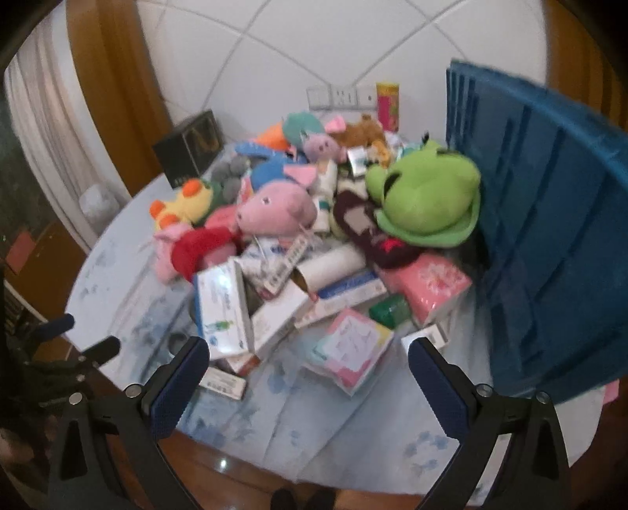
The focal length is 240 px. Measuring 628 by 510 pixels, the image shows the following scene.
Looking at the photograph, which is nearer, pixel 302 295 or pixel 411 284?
pixel 411 284

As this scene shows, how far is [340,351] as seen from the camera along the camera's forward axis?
0.817ft

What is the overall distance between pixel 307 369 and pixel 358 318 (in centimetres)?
9.1

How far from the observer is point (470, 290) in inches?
11.97

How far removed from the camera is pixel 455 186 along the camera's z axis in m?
0.22

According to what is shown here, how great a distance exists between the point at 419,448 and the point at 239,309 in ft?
0.90

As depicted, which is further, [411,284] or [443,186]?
[411,284]

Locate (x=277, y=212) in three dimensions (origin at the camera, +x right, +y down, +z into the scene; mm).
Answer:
(-44, -78, 332)

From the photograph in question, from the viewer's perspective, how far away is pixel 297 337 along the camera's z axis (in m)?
0.31

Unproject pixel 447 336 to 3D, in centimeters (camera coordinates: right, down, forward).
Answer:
(18.3, 9.0, 27.4)

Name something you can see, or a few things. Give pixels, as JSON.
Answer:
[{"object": "blue crate", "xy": [550, 234]}]

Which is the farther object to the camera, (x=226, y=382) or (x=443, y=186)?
(x=226, y=382)

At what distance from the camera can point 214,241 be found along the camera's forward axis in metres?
0.34

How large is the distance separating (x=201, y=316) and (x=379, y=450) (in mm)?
273

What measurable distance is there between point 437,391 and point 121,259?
0.68 meters

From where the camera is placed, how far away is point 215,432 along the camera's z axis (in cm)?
23.9

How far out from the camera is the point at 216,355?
267 millimetres

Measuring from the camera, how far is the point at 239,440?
232 millimetres
